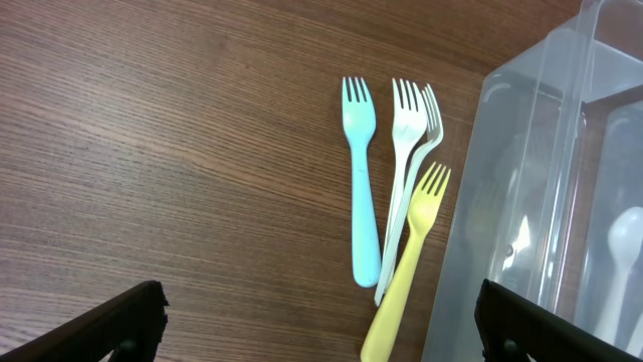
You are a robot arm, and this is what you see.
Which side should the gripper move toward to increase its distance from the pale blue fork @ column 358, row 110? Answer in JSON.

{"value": "left"}

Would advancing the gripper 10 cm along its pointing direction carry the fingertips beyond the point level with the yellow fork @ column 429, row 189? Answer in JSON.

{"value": false}

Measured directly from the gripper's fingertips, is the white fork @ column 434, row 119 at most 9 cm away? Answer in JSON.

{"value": false}

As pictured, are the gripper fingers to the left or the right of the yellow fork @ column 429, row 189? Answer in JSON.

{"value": "left"}

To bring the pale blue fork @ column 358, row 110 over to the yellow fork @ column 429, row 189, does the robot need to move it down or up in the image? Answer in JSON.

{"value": "down"}

